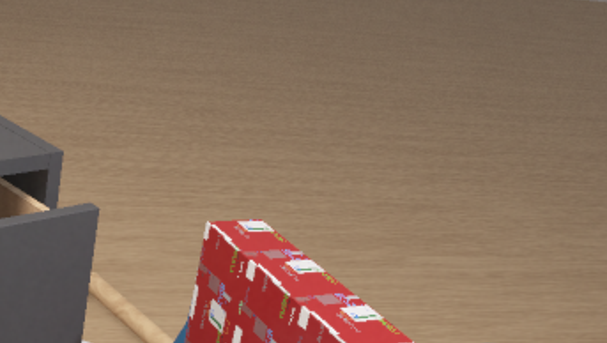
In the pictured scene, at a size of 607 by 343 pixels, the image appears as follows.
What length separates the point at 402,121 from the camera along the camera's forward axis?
2.373 metres

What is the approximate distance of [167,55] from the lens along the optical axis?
100.57 inches

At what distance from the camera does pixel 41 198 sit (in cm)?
81.9

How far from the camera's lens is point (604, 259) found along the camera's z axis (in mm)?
1766
